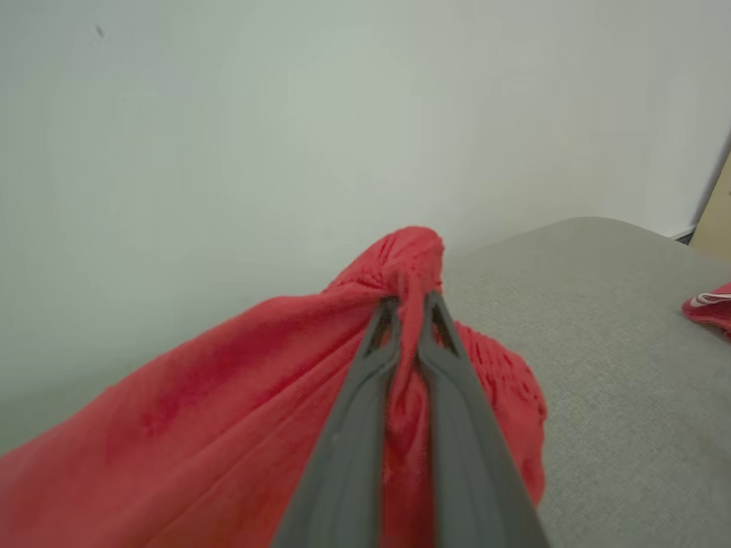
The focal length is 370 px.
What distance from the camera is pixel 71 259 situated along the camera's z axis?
14.39 inches

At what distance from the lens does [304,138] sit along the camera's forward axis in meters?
0.398

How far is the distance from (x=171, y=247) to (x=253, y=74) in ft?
0.620

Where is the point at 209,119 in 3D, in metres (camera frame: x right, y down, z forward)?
(-0.144, -0.145, 0.355)

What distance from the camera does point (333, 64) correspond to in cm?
37.4

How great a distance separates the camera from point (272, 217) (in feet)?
1.382

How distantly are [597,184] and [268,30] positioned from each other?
567 millimetres

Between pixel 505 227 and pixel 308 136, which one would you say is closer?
pixel 308 136

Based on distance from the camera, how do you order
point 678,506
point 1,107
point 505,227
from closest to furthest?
point 678,506 → point 1,107 → point 505,227

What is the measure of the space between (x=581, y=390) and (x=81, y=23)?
47.5cm

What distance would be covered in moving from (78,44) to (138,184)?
0.117m

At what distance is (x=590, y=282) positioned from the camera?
0.407 meters

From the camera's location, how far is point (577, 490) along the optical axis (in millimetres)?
204

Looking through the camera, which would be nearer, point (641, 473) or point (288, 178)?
point (641, 473)

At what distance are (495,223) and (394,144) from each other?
0.219 metres

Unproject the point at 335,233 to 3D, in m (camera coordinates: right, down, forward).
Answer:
(-0.036, -0.050, 0.461)

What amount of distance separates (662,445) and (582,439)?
54mm

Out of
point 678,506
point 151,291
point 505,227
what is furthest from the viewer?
point 505,227

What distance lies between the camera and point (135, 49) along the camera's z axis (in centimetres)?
30.9

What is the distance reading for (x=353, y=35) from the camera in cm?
36.9

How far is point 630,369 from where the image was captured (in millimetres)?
289

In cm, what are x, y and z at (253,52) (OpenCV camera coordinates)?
(-10.2, -20.3, 34.3)

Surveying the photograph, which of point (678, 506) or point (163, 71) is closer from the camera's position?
point (678, 506)
